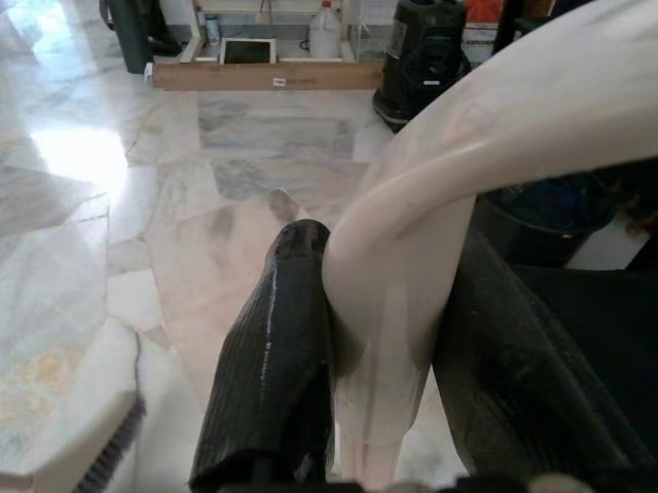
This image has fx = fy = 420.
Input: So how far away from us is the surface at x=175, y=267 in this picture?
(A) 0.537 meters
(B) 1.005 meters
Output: B
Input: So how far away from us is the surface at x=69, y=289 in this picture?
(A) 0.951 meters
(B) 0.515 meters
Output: A
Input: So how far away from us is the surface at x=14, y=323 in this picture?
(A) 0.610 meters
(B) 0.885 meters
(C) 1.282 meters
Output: B
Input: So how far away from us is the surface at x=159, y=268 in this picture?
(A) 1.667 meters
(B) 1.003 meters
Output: B
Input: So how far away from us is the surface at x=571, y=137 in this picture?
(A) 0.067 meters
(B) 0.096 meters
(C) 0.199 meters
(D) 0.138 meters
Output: A
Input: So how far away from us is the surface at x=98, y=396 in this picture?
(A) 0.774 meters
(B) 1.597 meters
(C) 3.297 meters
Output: A
